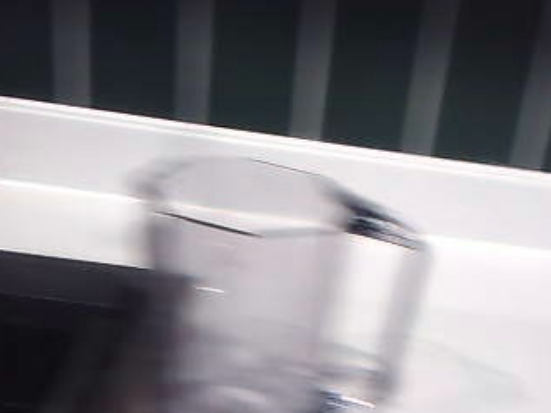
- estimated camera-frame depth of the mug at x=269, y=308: 28 cm
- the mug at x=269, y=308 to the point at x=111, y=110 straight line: 30 cm
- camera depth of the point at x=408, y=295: 46 cm
